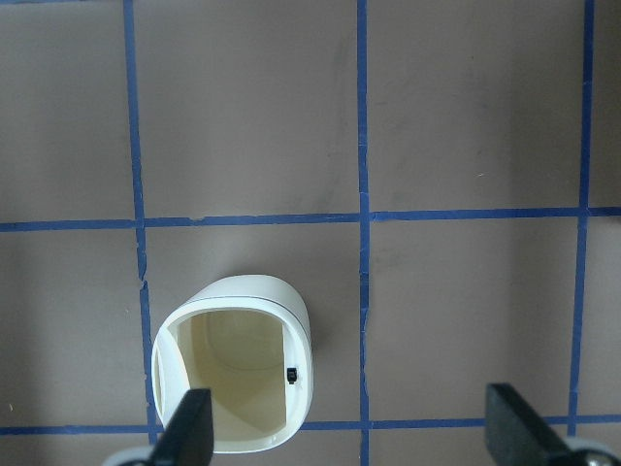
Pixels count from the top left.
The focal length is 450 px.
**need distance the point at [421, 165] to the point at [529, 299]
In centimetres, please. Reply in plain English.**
They're about 19.0 cm apart.

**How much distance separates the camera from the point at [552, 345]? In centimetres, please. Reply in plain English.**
I'd say 49.7 cm.

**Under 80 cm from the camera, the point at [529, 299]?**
Yep.

